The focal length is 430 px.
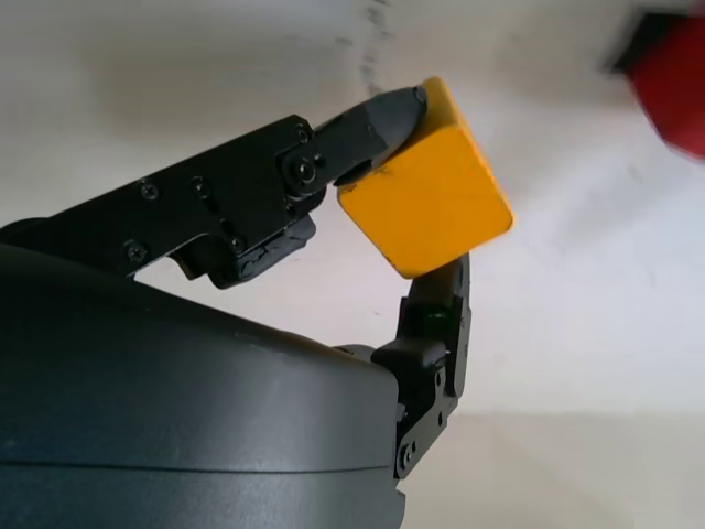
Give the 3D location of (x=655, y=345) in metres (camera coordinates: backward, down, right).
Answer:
(-0.429, 0.080, 0.294)

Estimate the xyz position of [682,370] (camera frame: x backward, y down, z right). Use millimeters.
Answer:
(-481, 118, 359)

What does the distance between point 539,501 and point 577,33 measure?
633mm

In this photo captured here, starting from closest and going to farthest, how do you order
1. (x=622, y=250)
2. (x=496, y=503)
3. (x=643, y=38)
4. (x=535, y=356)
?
(x=643, y=38) < (x=622, y=250) < (x=535, y=356) < (x=496, y=503)

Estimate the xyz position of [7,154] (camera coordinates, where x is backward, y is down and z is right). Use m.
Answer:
(-0.234, -0.060, -0.193)

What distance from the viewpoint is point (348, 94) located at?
20.7cm

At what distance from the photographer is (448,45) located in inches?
7.37

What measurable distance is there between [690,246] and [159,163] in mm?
352

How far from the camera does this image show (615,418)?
63.4cm

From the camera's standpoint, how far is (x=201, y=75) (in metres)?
0.198

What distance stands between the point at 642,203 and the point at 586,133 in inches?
3.04

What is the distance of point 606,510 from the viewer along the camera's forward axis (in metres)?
0.616

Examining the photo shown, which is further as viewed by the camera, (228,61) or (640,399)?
(640,399)

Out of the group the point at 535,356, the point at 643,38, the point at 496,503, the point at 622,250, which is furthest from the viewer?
the point at 496,503

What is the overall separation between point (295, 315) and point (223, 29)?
24.7cm

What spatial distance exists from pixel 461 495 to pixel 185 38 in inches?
24.74

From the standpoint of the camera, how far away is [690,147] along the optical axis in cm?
16.6

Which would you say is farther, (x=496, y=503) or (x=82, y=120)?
(x=496, y=503)

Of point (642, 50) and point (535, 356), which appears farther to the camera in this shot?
point (535, 356)

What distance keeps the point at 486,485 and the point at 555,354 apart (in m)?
0.272

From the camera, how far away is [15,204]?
0.863 ft

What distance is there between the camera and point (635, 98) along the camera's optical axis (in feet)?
0.681

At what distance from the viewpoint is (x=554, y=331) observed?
0.409 metres
